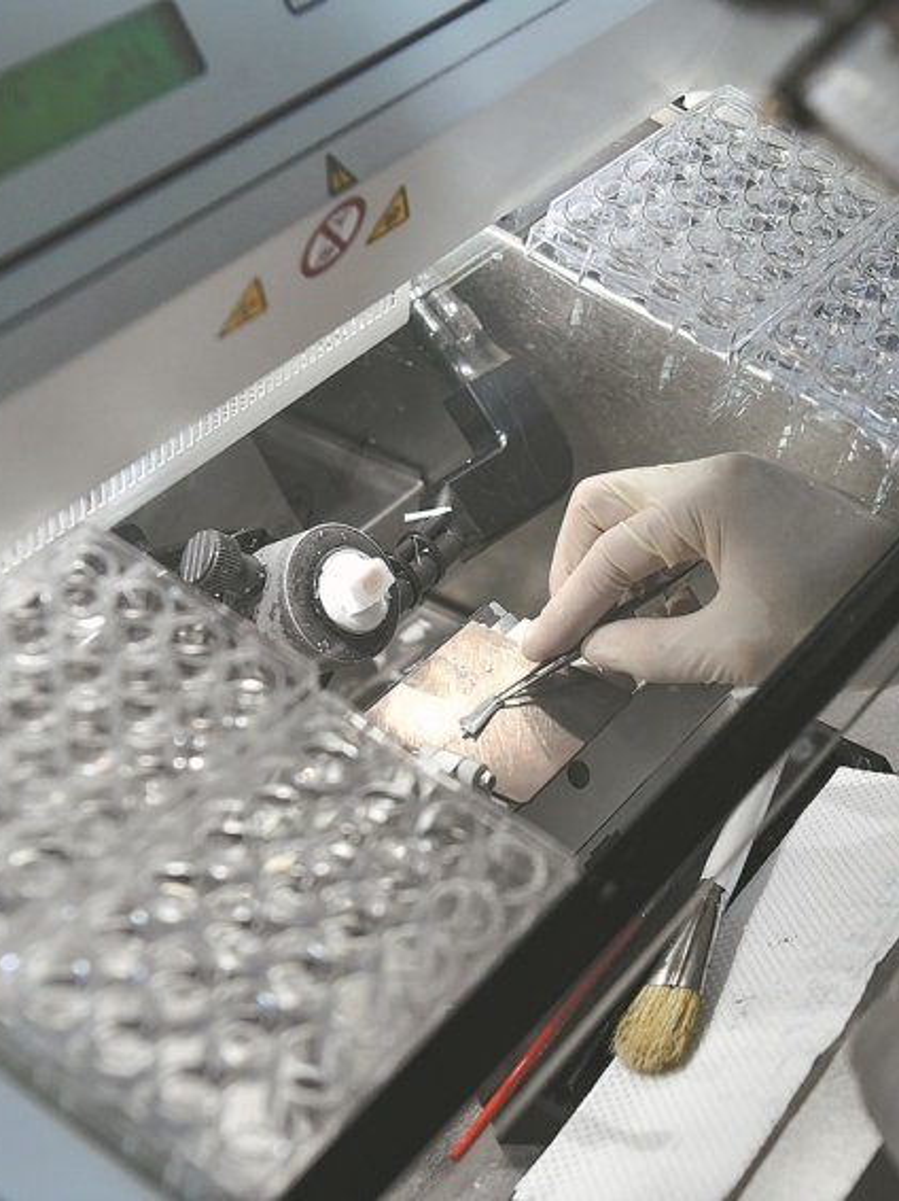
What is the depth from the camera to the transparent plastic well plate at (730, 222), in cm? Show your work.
Edge pixels: (528, 249), (889, 199)
Real size across the line of sight ≈ 11.6 cm
Size in the image = √((889 − 528)² + (249 − 199)²) = 364 px
Focal length ≈ 2150 px
Depth = focal length × real size ÷ size in the image = 2150 × 11.6 ÷ 364 = 68.5 cm
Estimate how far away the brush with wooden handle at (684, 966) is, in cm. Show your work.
Edge pixels: (782, 758), (655, 1077)
Real size across the line of sight ≈ 9.9 cm
Size in the image = √((782 − 655)² + (1077 − 758)²) = 343 px
Depth = focal length × real size ÷ size in the image = 2150 × 9.9 ÷ 343 = 62.1 cm
